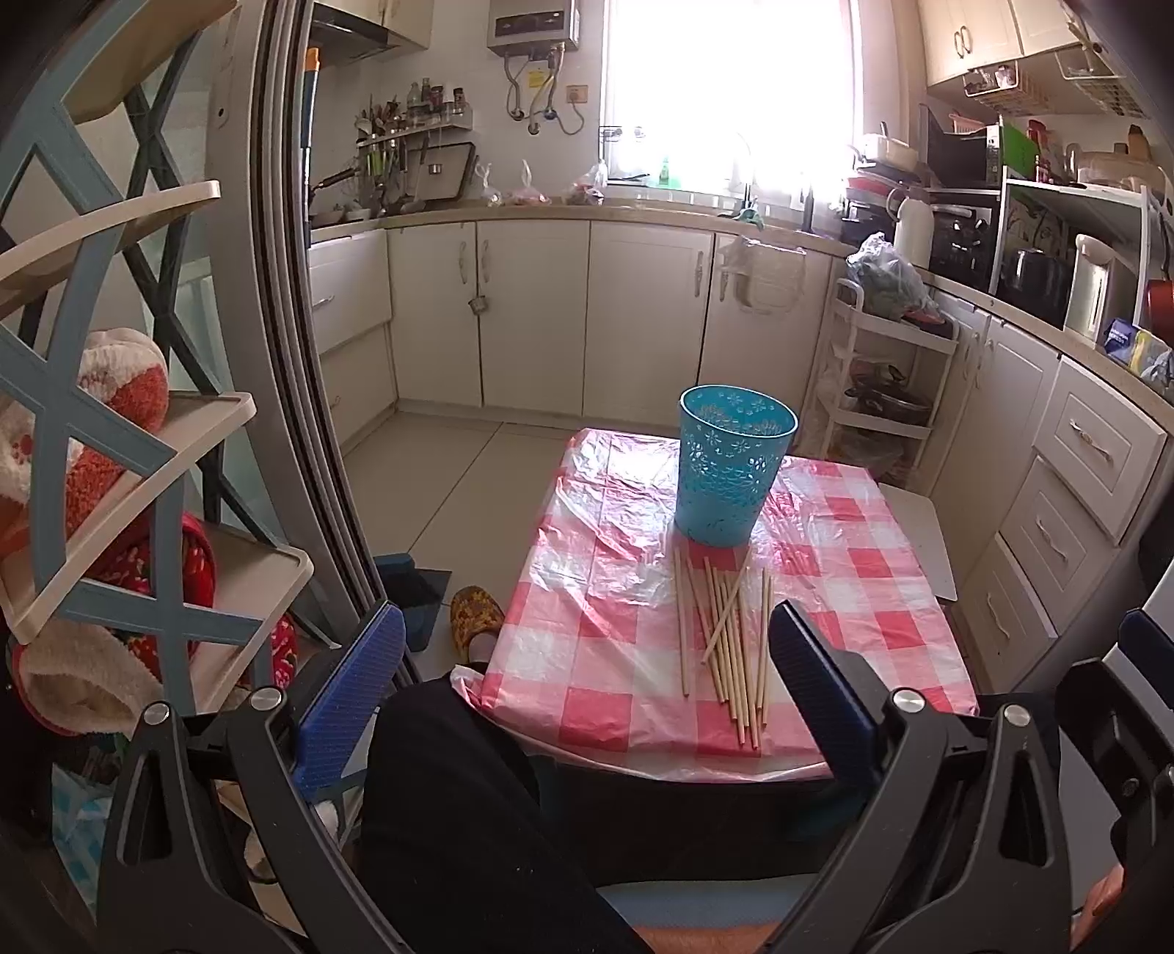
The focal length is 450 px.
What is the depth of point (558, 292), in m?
1.35
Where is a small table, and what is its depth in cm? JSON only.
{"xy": [632, 660], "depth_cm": 38.4}
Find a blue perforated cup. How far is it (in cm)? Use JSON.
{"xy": [730, 464], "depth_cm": 45.0}
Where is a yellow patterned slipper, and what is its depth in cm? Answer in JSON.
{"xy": [477, 620], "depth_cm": 81.5}
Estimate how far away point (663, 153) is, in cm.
150.3
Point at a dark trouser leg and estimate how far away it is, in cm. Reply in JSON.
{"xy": [456, 806], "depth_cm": 24.0}
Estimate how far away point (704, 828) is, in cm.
56.2
